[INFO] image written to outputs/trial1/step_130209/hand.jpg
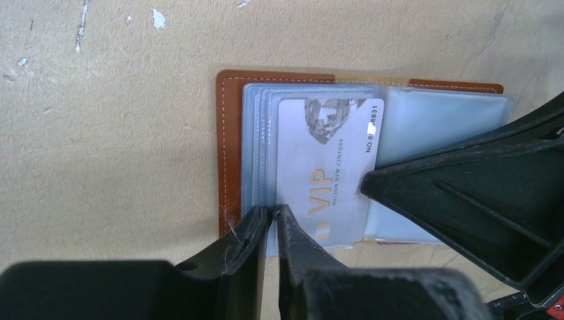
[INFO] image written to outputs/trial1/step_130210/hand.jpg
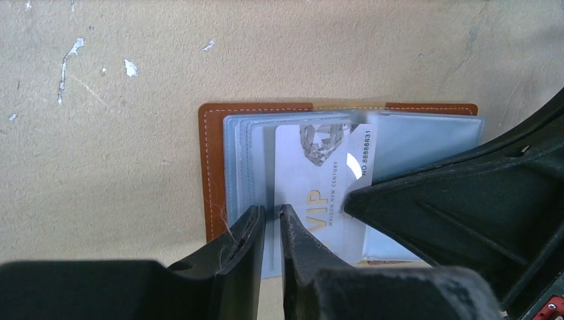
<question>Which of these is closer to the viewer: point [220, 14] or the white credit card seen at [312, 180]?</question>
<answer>Point [220, 14]</answer>
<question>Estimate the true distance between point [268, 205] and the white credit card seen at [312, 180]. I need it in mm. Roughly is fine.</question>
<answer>27 millimetres</answer>
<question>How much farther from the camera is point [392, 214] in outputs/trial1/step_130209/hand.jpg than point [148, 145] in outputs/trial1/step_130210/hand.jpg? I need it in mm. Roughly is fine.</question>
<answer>30 millimetres</answer>
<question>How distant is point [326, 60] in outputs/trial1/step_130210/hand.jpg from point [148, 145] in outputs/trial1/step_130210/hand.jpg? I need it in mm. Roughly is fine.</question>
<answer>100 millimetres</answer>
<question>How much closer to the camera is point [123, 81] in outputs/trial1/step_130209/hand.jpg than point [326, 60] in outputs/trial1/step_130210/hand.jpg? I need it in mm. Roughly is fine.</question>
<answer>29 millimetres</answer>
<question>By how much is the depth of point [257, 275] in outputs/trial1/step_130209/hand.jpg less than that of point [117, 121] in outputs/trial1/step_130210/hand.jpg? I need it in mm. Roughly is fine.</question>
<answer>25 millimetres</answer>
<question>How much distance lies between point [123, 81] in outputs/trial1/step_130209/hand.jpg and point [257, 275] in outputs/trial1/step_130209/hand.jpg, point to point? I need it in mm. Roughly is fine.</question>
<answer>98 millimetres</answer>
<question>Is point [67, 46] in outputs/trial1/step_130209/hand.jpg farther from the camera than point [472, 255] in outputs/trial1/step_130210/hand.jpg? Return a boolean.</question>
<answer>False</answer>
